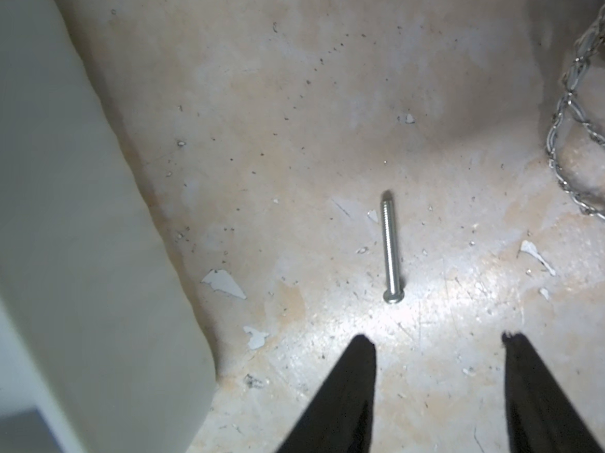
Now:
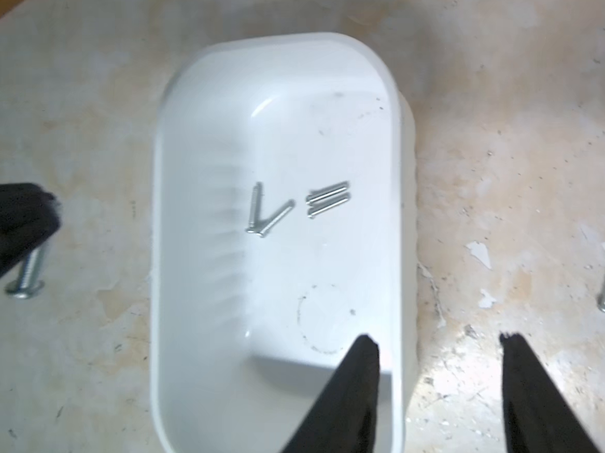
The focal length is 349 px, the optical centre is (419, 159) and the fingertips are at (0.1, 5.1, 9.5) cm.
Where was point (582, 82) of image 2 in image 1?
out of view
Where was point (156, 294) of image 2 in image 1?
out of view
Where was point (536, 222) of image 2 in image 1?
[279, 216]
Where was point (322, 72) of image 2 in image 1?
out of view
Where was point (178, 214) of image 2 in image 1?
out of view
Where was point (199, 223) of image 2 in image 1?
out of view
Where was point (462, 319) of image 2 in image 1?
[236, 371]
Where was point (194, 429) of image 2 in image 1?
out of view
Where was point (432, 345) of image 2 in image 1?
[214, 415]
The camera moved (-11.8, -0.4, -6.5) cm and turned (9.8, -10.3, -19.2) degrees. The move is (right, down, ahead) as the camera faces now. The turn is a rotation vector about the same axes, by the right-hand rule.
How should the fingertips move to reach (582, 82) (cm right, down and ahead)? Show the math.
Same point in image 1: out of view, so can't triangulate
Depth by eye ≈ 22.1 cm
Right of the camera ≈ 10.3 cm
Down from the camera ≈ -4.6 cm
Offset = (right, down, depth) - fingertips = (10.3, -4.6, 22.1) - (0.1, 5.1, 9.5) = (10.2, -9.7, 12.6) cm
Between the fingers? no
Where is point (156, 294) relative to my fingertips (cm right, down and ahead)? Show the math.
Same point in image 1: out of view, so can't triangulate
Depth by eye ≈ 20.8 cm
Right of the camera ≈ -15.8 cm
Down from the camera ≈ 7.6 cm
Offset = (right, down, depth) - fingertips = (-15.8, 7.6, 20.8) - (0.1, 5.1, 9.5) = (-15.9, 2.5, 11.3) cm
Between the fingers? no
